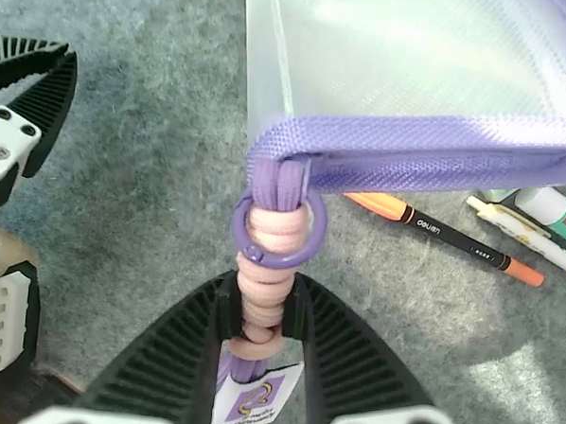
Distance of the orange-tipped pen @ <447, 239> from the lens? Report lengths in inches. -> 10.0 in
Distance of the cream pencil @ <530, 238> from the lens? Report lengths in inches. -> 10.0 in
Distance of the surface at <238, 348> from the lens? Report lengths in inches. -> 4.7 in
